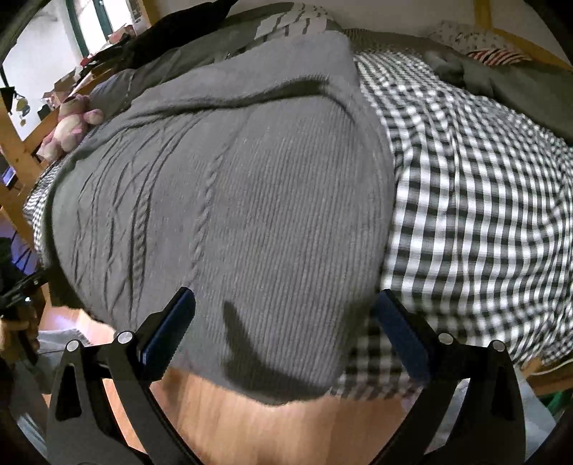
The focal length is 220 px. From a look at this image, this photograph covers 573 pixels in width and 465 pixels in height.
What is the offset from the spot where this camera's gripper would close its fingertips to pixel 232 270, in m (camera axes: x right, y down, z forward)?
(-0.034, -0.012, 0.006)

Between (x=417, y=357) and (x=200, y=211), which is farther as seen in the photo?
(x=200, y=211)

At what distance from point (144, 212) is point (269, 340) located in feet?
0.483

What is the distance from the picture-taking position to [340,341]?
110 millimetres

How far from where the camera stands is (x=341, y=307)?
0.112 metres

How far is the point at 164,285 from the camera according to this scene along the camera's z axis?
0.498 feet

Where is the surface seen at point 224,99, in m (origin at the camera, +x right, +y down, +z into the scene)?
(-0.063, -0.138, 0.195)

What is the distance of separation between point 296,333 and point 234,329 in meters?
0.040

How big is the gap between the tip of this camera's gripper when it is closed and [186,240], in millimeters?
83

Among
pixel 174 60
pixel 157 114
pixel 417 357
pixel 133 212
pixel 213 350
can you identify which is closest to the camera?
pixel 417 357

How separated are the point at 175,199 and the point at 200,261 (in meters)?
0.057

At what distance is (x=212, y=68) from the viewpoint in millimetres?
264

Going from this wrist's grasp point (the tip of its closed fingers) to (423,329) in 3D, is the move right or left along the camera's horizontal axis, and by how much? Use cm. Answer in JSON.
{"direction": "right", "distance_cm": 5.4}

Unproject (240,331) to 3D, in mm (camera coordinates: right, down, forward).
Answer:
(-27, 62, 125)

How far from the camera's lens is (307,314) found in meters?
0.115

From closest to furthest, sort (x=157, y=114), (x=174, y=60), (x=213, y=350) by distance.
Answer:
(x=213, y=350) < (x=157, y=114) < (x=174, y=60)

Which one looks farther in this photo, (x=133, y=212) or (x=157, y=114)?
(x=157, y=114)

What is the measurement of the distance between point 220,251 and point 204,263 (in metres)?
0.016

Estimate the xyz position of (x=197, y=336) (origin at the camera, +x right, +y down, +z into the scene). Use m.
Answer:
(-0.062, 0.075, 0.136)

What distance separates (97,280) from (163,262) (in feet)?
0.369

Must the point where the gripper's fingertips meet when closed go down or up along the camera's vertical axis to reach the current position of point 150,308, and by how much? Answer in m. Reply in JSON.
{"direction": "down", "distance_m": 0.028}

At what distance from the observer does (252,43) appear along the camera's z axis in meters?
0.356

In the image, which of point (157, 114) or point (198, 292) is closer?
point (198, 292)

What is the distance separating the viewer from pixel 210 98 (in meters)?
0.200

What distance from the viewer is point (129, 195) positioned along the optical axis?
174mm

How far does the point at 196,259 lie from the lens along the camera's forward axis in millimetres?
147

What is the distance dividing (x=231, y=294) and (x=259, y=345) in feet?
0.119
